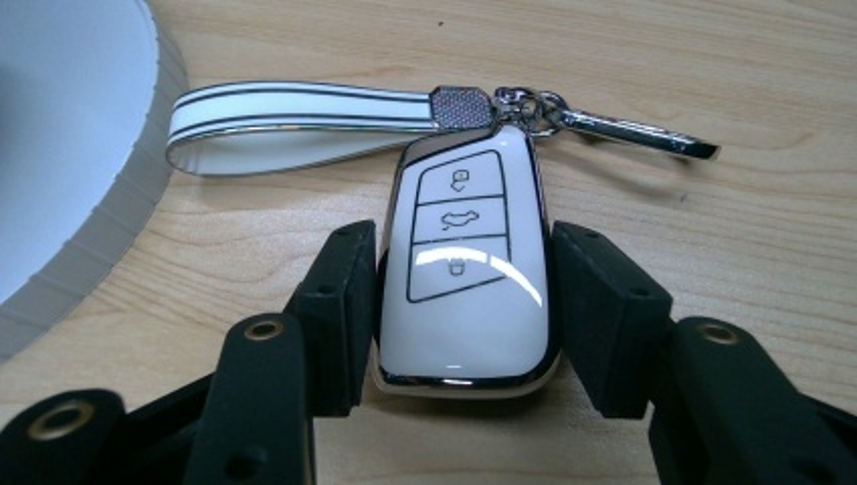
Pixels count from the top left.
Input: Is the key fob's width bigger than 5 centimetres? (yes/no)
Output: no
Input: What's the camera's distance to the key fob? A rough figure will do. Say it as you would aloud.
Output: eight centimetres
